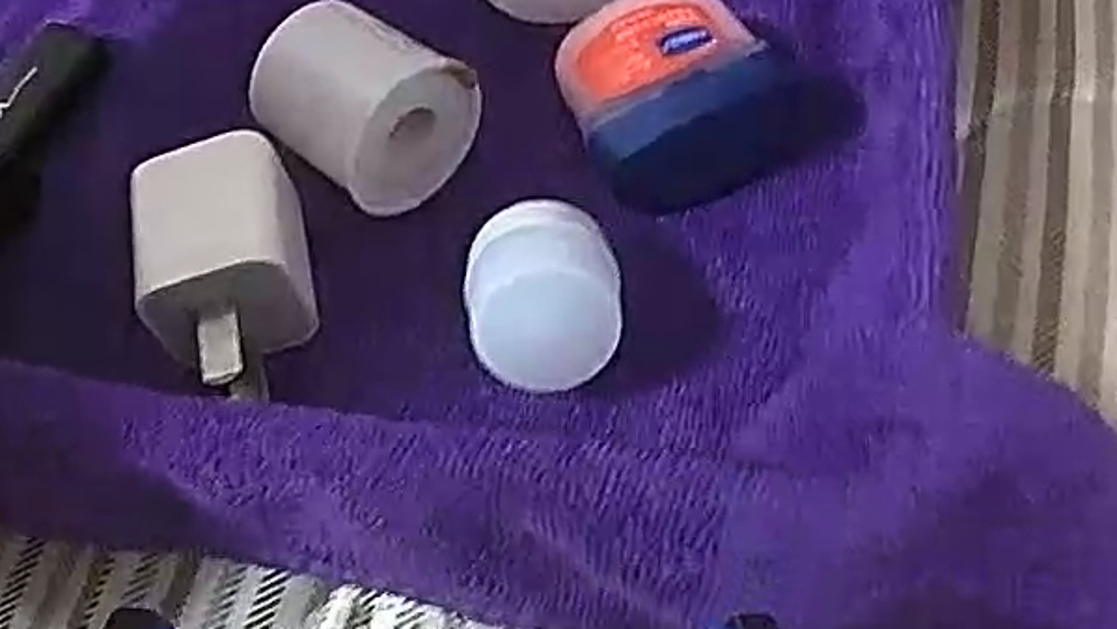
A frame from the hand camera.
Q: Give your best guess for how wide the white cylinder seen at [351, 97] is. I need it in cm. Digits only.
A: 2.7
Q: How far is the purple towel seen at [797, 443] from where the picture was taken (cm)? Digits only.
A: 13.6
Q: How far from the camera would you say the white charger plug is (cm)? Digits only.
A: 18.0
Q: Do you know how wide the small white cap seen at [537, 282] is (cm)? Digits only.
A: 2.3
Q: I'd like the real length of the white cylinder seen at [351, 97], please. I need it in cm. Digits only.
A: 4.1
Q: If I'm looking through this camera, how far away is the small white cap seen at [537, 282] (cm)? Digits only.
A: 16.3
